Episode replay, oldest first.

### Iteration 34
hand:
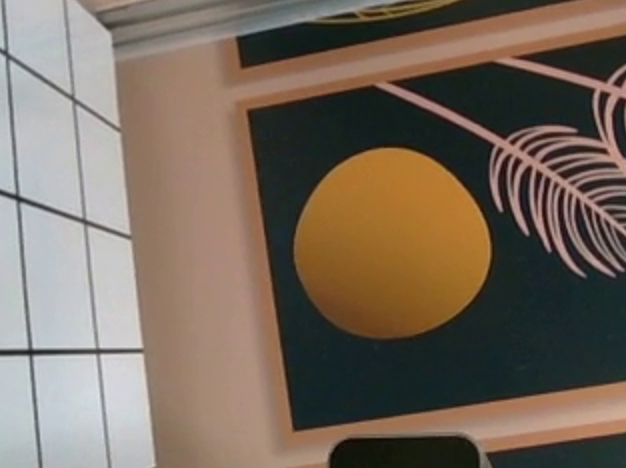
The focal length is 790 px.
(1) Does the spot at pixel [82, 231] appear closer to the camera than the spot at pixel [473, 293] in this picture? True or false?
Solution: True.
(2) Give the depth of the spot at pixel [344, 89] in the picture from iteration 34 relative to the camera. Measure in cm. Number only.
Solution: 76.0

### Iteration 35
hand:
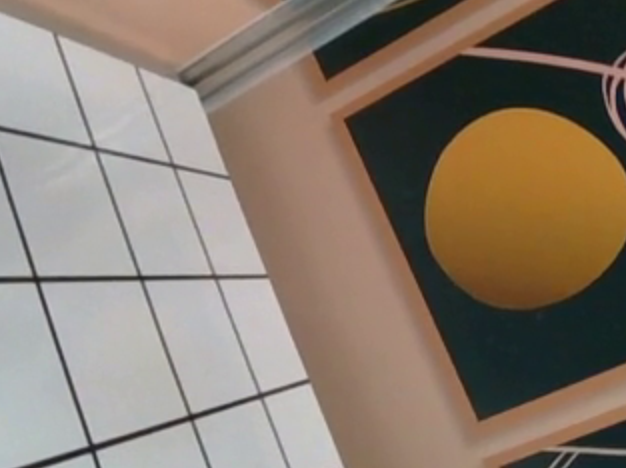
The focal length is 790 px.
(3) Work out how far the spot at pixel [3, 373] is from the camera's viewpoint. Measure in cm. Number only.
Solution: 40.0
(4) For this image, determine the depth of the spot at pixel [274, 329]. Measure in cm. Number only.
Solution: 68.5

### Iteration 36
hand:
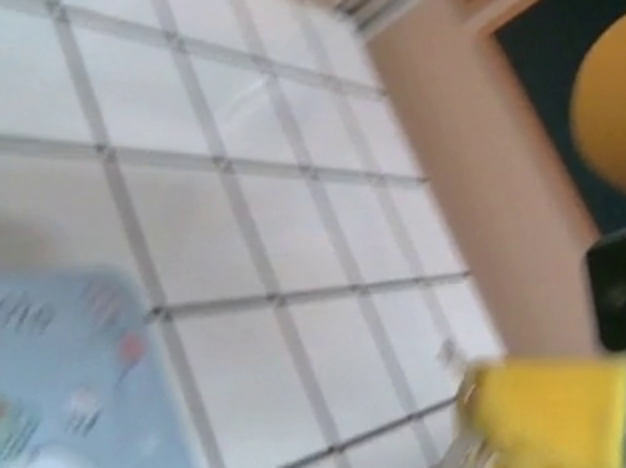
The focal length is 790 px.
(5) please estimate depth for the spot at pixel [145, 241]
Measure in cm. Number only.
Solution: 44.2
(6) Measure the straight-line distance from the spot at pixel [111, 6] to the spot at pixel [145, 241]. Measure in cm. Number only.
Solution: 17.6
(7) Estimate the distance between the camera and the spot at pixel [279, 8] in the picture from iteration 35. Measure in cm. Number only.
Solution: 75.9
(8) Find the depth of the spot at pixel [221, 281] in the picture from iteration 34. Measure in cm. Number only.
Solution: 75.0

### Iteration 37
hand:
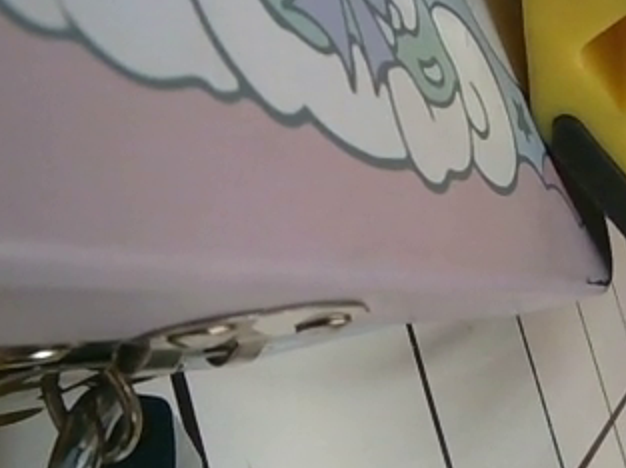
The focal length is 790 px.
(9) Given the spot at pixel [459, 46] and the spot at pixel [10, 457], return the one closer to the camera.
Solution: spot at pixel [459, 46]
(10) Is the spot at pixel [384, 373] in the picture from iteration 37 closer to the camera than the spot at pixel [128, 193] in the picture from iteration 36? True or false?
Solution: True.
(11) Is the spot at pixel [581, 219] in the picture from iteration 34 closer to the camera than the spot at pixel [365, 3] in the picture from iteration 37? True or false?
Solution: False.
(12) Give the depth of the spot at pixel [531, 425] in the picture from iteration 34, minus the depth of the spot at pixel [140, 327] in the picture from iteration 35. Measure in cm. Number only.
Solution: 16.9
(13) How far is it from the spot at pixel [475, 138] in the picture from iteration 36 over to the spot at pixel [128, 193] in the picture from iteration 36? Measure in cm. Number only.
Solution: 45.3
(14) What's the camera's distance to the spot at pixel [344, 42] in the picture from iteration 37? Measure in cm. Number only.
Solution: 6.2
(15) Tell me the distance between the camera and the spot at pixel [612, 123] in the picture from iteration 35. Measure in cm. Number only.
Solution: 66.6
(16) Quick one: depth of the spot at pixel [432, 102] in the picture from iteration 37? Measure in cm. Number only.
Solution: 7.4
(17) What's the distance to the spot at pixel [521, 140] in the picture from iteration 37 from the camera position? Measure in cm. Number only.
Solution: 9.6
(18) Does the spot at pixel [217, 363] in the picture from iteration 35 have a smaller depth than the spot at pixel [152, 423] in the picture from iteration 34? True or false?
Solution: True.
